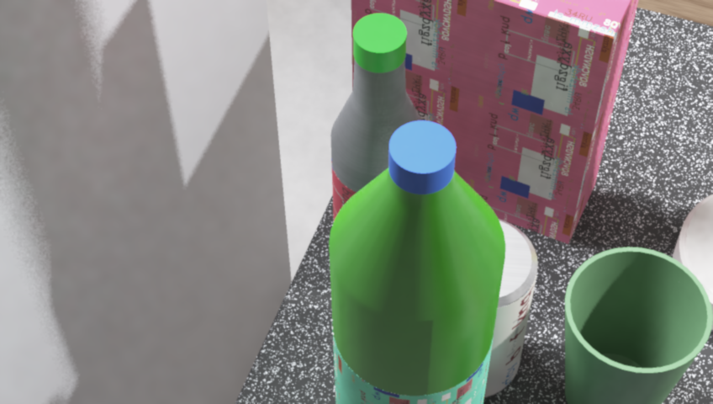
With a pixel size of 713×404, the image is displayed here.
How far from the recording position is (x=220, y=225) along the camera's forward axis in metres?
1.300

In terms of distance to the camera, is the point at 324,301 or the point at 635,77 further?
the point at 635,77

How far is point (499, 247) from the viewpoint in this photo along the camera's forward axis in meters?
0.641

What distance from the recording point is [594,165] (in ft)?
2.964

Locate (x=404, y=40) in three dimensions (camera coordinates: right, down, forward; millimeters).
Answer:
(27, -90, 734)

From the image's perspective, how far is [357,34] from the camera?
73.6cm

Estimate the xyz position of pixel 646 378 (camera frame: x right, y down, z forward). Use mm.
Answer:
(167, 102, 755)

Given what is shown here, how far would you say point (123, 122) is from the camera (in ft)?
3.267

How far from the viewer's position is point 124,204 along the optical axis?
104.3 centimetres

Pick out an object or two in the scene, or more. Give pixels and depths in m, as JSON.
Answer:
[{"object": "cup", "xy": [631, 326], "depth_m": 0.849}]

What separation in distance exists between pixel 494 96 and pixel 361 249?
9.88 inches

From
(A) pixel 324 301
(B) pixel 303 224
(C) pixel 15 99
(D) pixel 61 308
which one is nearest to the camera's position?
(C) pixel 15 99

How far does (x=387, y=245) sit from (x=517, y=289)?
17.5 centimetres

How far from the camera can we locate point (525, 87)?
2.695 feet

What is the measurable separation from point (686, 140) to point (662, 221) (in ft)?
0.261

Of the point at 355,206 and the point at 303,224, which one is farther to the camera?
the point at 303,224

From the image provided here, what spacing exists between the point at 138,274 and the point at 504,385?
1.285 ft

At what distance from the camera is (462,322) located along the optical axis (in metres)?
0.637
